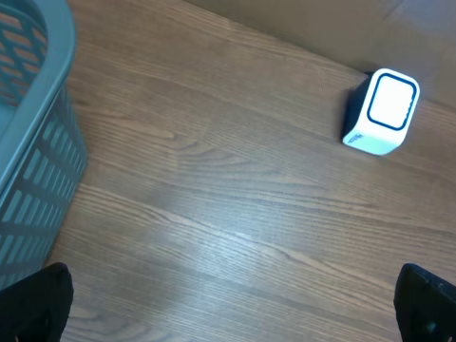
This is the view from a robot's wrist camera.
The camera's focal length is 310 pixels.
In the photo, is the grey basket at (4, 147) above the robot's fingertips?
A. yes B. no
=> A
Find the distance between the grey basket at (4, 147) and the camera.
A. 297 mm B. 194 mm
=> B
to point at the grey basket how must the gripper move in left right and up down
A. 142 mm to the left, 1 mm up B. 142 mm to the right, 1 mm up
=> A
